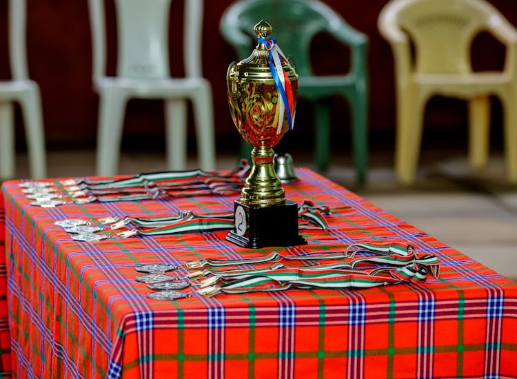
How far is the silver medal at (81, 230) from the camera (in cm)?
277.4
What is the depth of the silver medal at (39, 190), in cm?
310.9
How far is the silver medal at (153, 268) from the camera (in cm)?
253.1
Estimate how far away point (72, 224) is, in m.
2.816
